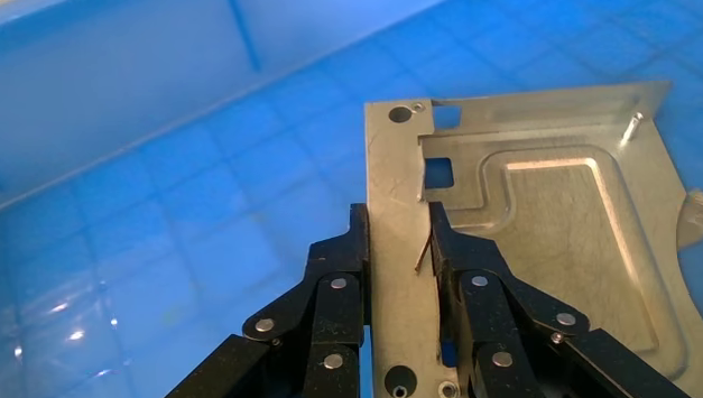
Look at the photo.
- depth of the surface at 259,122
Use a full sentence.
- The surface at 259,122 is at a depth of 28.1 cm.
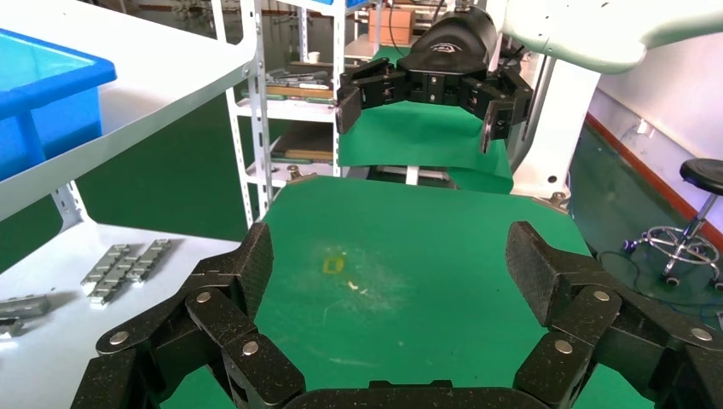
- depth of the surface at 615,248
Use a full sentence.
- The surface at 615,248 is at a depth of 219.4 cm.
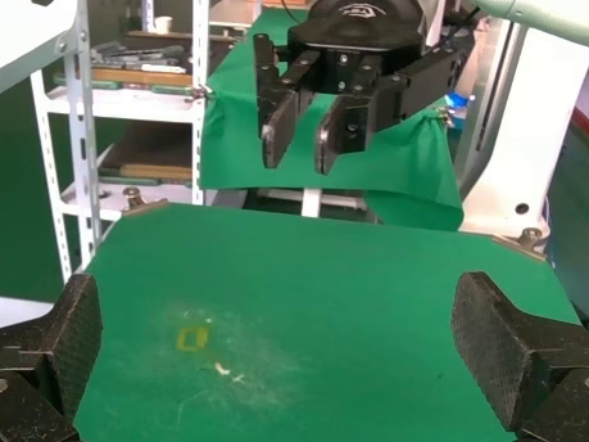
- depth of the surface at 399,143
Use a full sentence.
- The surface at 399,143 is at a depth of 148.8 cm.
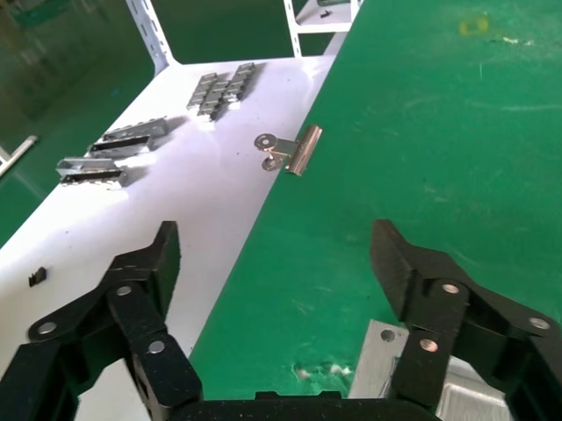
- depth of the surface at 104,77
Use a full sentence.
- The surface at 104,77 is at a depth of 283.3 cm.
